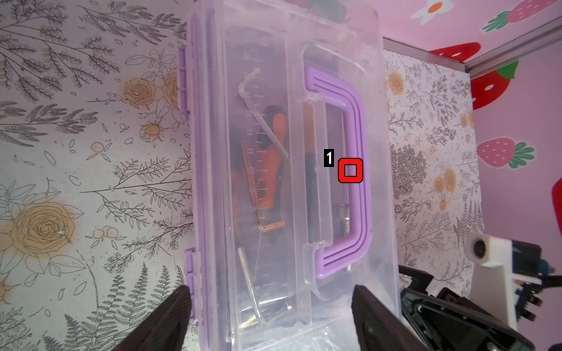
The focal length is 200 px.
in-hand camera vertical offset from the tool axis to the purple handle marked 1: Up 3.2 centimetres
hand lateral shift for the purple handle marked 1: Right 5.8 centimetres
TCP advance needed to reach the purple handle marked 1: 6.9 centimetres
